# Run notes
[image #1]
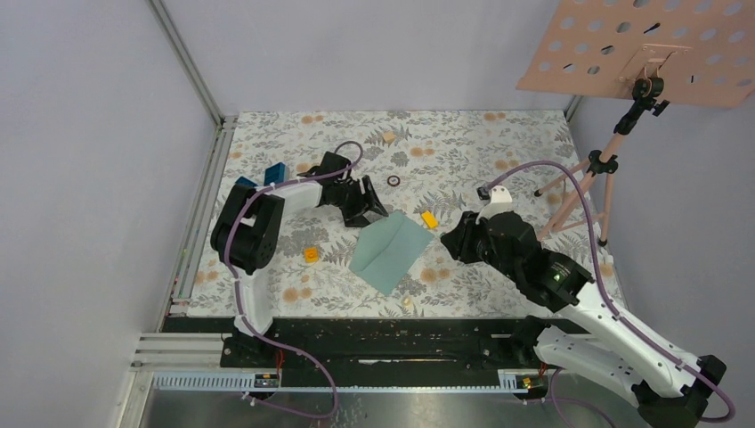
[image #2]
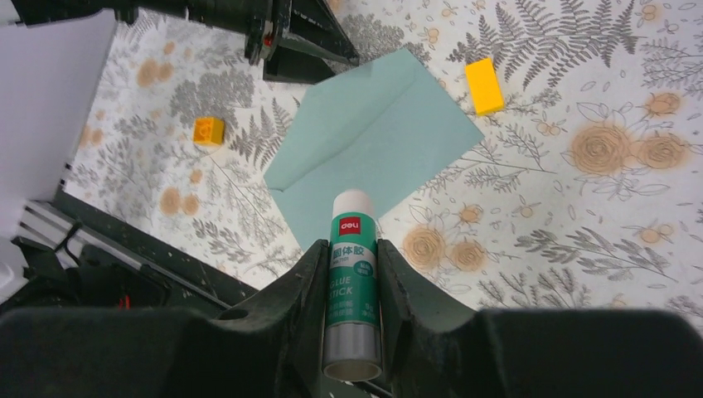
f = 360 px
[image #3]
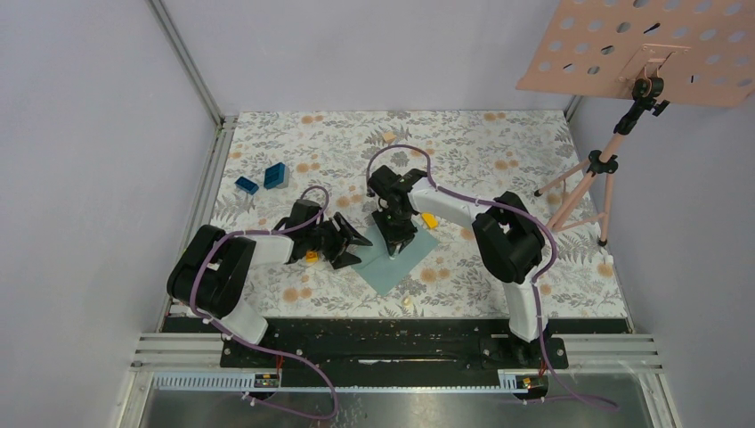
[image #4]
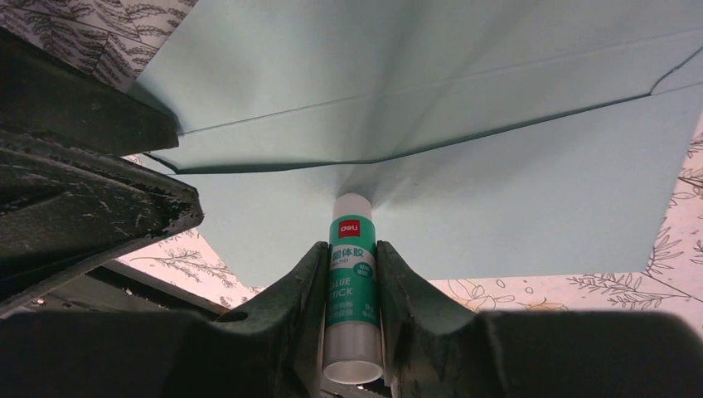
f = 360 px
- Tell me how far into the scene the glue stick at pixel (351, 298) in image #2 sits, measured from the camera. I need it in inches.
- That's 4.7 inches.
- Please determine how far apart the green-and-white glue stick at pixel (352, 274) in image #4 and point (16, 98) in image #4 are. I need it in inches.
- I'd say 5.2 inches.
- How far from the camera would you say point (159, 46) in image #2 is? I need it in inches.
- I'd say 21.8 inches.
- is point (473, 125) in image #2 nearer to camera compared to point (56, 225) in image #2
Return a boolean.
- true
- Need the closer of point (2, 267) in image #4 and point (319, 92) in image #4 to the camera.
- Point (2, 267) in image #4 is closer to the camera.
